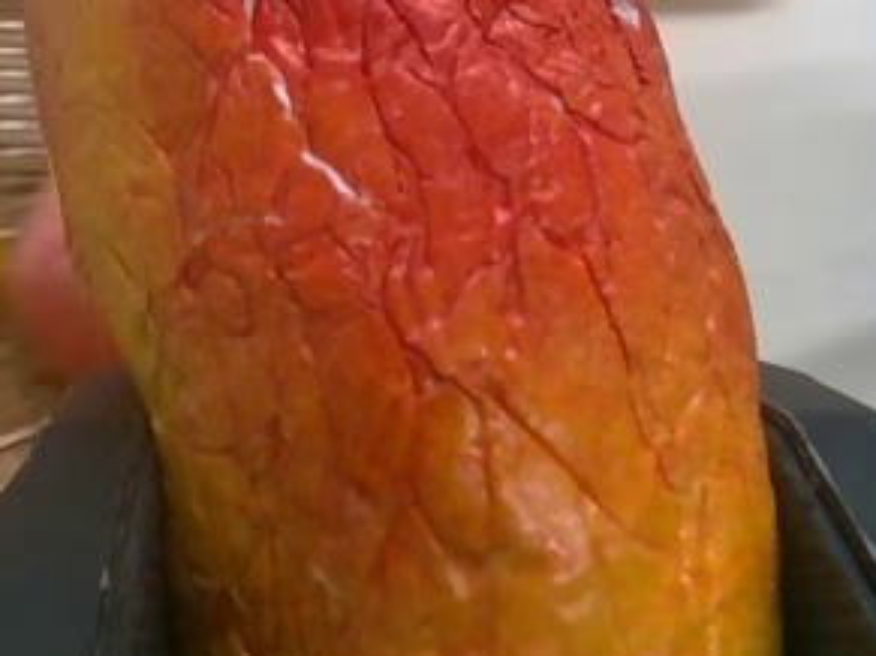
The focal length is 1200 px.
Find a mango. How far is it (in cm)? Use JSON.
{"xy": [404, 260], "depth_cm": 6.7}
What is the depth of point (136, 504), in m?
0.069
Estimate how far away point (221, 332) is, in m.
0.069
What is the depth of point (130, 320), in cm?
7.4
